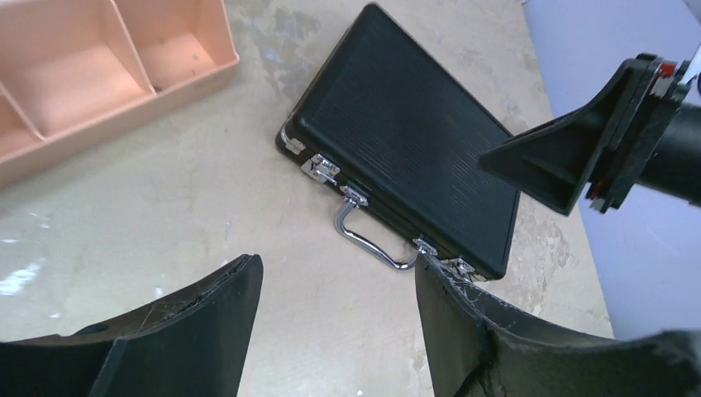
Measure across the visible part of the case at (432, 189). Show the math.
Physical size ≈ 29.5 cm
Edges: (316, 77), (507, 261)
Size in pixels = √((507 - 316)² + (261 - 77)²) = 265 px
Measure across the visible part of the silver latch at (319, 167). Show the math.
Physical size ≈ 3.1 cm
Edges: (308, 160), (334, 178)
Size in pixels = √((334 - 308)² + (178 - 160)²) = 32 px
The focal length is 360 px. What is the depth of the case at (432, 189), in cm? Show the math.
Distance = focal length · physical size / size in pixels = 360 · 29.5 / 265 = 40.1 cm
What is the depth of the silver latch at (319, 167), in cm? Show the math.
Distance = focal length · physical size / size in pixels = 360 · 3.1 / 32 = 34.9 cm
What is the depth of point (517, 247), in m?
0.536
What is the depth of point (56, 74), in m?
0.258
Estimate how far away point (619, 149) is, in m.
0.220
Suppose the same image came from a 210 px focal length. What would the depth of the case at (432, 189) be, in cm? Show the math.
Distance = focal length · physical size / size in pixels = 210 · 29.5 / 265 = 23.4 cm
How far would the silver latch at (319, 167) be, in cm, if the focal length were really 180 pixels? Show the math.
Distance = focal length · physical size / size in pixels = 180 · 3.1 / 32 = 17.4 cm
